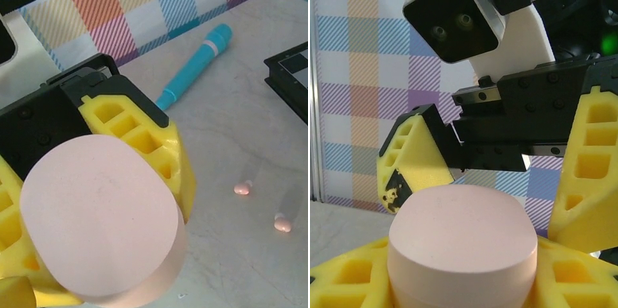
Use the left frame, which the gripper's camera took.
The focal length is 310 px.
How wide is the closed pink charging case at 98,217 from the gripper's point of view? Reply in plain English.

The width of the closed pink charging case at 98,217 is 4.0cm.

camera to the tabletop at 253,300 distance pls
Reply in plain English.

The z-distance from the camera to the tabletop at 253,300 is 35.5cm.

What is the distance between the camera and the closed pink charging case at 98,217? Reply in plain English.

The range from the camera to the closed pink charging case at 98,217 is 8.7cm.

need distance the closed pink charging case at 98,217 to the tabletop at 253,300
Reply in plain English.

The straight-line distance between the closed pink charging case at 98,217 and the tabletop at 253,300 is 31.5cm.

